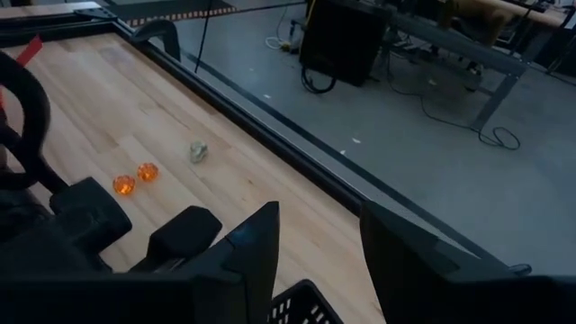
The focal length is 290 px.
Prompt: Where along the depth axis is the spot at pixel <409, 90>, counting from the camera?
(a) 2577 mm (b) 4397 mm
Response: a

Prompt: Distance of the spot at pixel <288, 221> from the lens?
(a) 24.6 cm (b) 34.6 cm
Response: b

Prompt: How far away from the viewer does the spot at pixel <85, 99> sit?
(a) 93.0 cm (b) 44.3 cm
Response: b

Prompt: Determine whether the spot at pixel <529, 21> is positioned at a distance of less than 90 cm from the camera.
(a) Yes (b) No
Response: b

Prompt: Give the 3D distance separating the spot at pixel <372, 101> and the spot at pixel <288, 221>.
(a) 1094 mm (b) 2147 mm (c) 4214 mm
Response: b

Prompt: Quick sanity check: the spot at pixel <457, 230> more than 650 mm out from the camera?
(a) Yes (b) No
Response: a

